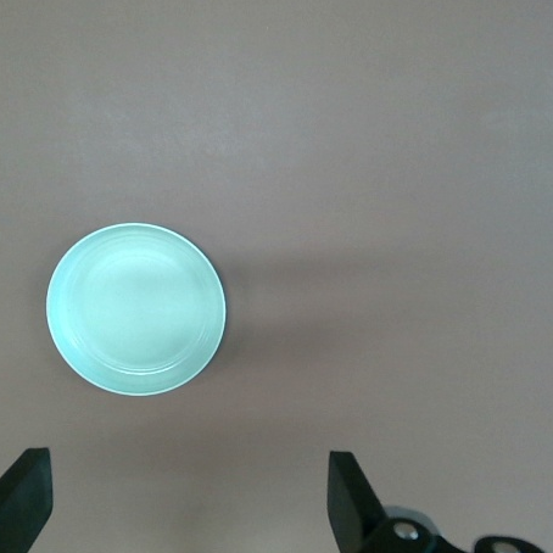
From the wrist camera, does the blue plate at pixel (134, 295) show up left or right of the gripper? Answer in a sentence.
Horizontally, the blue plate at pixel (134, 295) is offset from the gripper to the left.
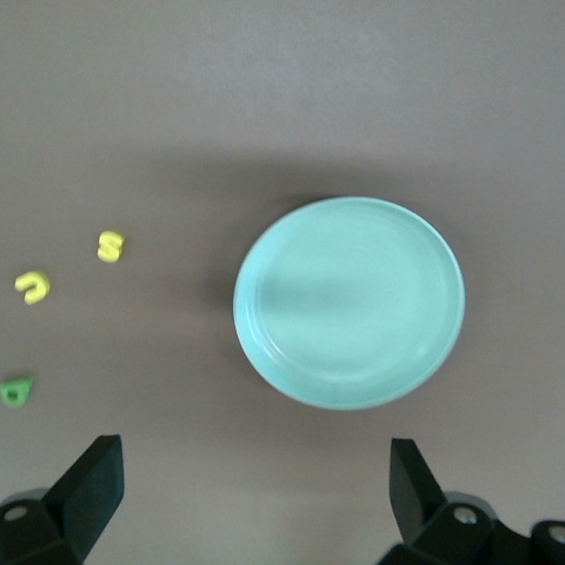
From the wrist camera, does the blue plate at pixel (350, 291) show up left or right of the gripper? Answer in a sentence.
Horizontally, the blue plate at pixel (350, 291) is offset from the gripper to the right.
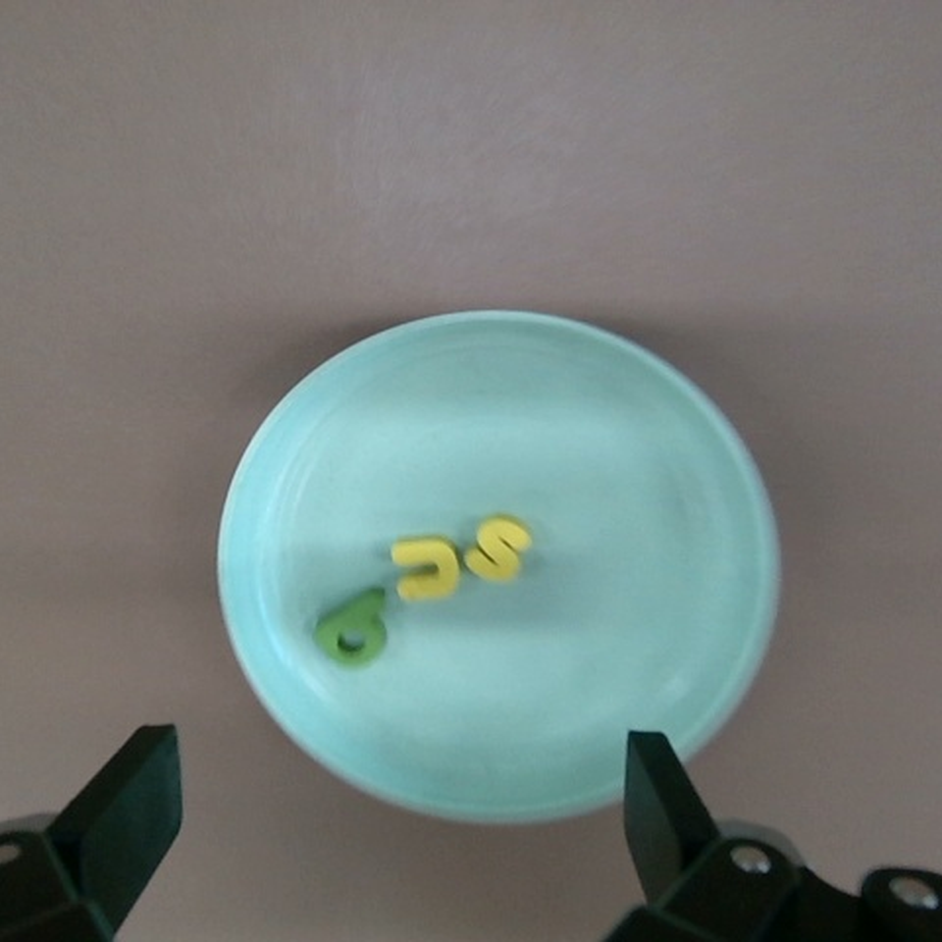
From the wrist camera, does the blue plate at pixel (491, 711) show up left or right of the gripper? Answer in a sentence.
Horizontally, the blue plate at pixel (491, 711) is offset from the gripper to the right.
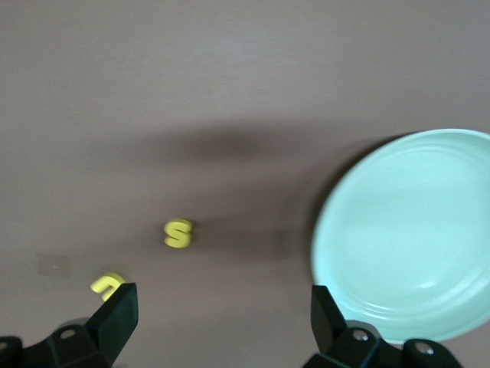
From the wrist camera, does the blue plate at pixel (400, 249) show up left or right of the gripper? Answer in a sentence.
Horizontally, the blue plate at pixel (400, 249) is offset from the gripper to the right.
